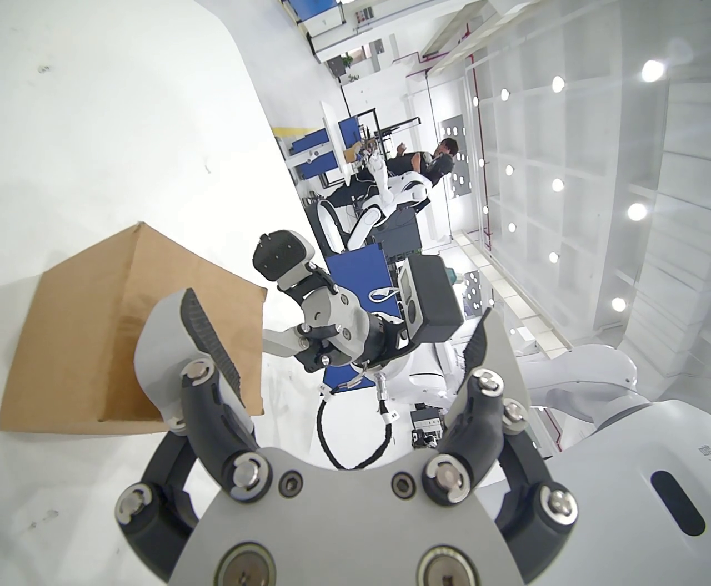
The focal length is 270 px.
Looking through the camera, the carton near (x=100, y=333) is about 9.1 cm away.
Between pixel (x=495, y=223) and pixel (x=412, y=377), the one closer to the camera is pixel (x=412, y=377).
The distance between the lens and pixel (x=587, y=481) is 29.7 cm.
